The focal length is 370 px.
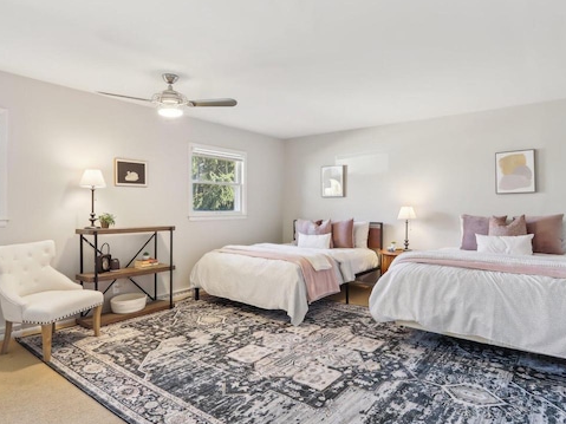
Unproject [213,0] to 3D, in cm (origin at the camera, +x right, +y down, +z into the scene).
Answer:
(-43, -130, 224)

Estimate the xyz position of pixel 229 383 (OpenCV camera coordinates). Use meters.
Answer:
(-0.37, 1.19, 2.59)

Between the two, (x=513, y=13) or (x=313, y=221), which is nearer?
(x=513, y=13)

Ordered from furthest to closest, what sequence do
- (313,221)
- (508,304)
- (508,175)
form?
(313,221) → (508,175) → (508,304)

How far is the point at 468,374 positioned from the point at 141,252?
12.1 ft

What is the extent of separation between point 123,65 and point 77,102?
108cm

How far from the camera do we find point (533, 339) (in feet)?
8.88

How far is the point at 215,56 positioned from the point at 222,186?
2833 mm

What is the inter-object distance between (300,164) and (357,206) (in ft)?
4.29

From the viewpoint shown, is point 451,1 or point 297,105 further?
point 297,105

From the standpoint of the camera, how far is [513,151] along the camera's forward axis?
460 cm

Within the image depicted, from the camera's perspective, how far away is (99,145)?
4.15 meters

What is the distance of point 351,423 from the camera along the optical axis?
6.96ft

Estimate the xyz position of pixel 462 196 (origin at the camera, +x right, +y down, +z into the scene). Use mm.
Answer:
(2401, -210, 4967)

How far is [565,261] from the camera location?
3276mm

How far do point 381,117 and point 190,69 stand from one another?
287 cm

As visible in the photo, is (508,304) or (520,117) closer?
(508,304)

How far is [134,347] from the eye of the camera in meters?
3.20

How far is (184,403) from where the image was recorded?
233 cm

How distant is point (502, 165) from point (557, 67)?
1532 millimetres

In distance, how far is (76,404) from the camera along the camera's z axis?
2.31 m

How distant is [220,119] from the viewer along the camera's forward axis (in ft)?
17.2

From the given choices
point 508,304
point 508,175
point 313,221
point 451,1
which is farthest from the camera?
point 313,221
